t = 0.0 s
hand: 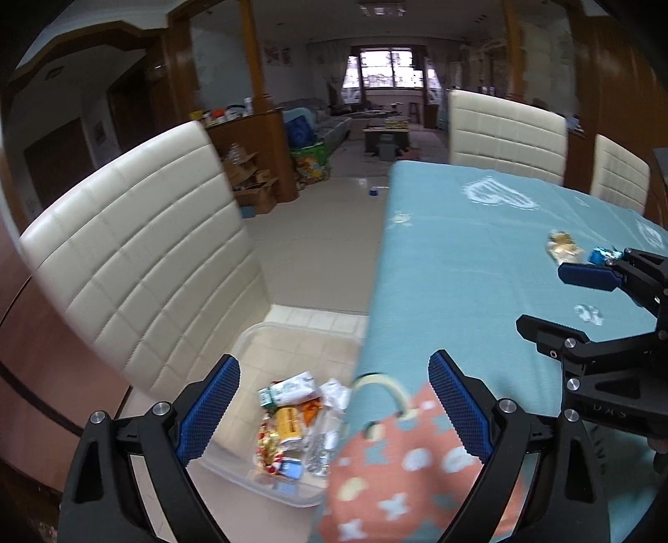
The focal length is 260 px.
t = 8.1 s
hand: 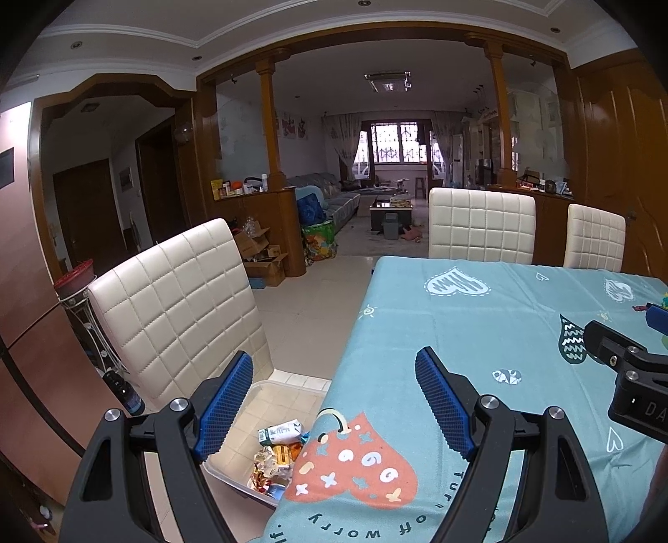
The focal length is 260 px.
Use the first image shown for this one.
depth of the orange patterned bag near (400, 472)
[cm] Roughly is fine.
13
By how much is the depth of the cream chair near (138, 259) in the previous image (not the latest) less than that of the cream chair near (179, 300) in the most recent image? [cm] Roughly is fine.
17
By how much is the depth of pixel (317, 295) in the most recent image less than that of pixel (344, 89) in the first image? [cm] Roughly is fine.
231
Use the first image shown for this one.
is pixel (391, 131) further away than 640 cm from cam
No
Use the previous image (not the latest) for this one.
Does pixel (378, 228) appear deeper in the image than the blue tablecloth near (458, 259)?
Yes
